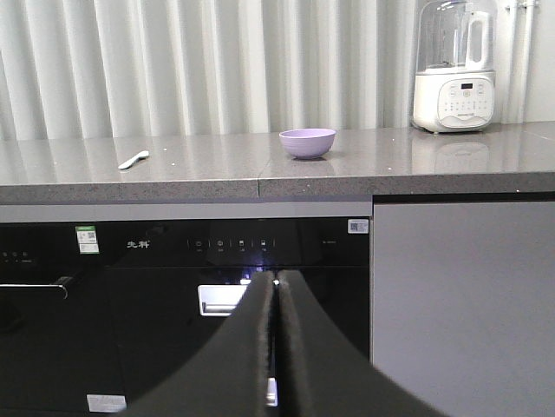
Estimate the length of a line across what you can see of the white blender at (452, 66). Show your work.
Physical size ≈ 22.7 cm
Edges: (416, 66), (492, 66)
Apparent size = 492 - 416 = 76 px
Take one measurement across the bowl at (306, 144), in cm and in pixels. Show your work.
Physical size ≈ 11.5 cm
Edges: (282, 144), (332, 144)
Apparent size = 332 - 282 = 50 px
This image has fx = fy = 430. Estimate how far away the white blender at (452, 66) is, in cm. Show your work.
Distance = focal length * physical size / apparent size = 430 * 22.7 / 76 = 128.4 cm
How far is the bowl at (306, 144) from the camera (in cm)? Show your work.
Distance = focal length * physical size / apparent size = 430 * 11.5 / 50 = 98.9 cm
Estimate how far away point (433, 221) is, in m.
0.846
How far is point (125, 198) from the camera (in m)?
0.897
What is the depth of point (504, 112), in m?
1.360
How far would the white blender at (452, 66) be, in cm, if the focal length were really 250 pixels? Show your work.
Distance = focal length * physical size / apparent size = 250 * 22.7 / 76 = 74.7 cm
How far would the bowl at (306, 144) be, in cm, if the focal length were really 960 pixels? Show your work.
Distance = focal length * physical size / apparent size = 960 * 11.5 / 50 = 220.8 cm
